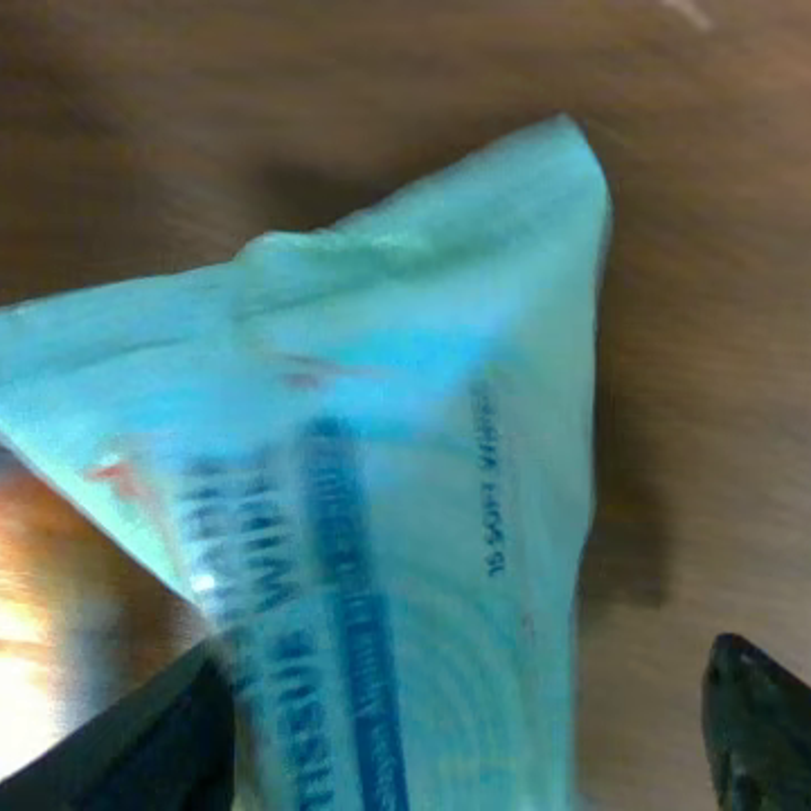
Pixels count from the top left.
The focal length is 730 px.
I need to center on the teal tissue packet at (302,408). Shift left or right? left
